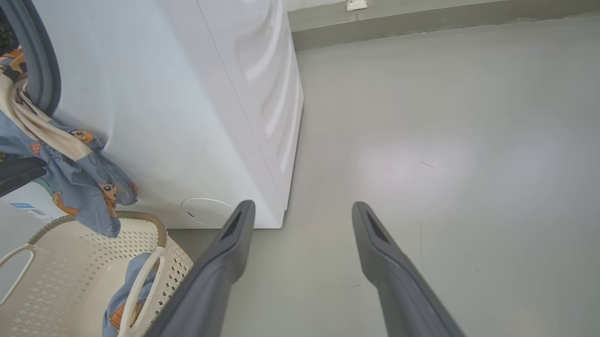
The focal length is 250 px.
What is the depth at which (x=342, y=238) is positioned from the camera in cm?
39.6

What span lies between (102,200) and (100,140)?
0.267 ft

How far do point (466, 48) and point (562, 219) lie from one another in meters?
0.535

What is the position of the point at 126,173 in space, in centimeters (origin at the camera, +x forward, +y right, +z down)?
(33.0, -24.2, 0.8)

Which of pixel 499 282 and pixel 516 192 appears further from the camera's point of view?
pixel 516 192

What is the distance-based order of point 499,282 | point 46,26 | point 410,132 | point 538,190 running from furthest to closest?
point 410,132
point 538,190
point 499,282
point 46,26

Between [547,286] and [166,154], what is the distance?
1.625 ft

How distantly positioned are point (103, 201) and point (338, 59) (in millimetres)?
725

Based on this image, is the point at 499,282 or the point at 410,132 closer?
the point at 499,282

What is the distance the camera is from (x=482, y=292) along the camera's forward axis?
306mm

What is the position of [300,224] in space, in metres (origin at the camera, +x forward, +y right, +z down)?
(0.431, -0.001, 0.099)

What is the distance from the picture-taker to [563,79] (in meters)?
0.511

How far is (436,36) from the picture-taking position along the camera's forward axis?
0.745m

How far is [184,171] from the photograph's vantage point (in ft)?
1.011

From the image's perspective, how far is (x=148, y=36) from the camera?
17.8 centimetres

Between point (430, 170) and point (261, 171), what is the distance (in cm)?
30.8

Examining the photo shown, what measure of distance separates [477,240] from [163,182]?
0.454 metres

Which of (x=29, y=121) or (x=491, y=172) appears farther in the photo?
(x=491, y=172)

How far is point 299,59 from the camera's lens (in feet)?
2.771

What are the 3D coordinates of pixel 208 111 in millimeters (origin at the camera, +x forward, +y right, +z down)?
(227, -87, -54)

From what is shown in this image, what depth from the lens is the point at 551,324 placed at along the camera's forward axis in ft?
0.874

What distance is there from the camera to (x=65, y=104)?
0.266 meters

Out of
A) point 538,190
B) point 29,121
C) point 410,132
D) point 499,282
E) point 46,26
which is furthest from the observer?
point 410,132
